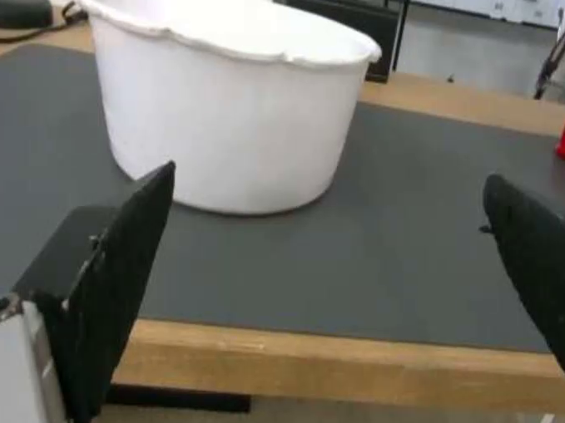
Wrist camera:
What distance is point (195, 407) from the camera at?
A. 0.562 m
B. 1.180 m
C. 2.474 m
B
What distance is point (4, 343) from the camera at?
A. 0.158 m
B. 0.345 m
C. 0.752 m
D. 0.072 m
D
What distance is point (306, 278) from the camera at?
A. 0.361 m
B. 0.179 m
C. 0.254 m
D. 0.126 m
C
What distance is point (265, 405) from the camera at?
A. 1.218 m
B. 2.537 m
A
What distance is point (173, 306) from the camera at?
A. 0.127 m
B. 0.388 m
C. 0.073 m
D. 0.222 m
D
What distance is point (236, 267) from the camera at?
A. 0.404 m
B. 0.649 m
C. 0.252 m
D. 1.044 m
C
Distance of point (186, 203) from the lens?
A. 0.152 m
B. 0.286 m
B
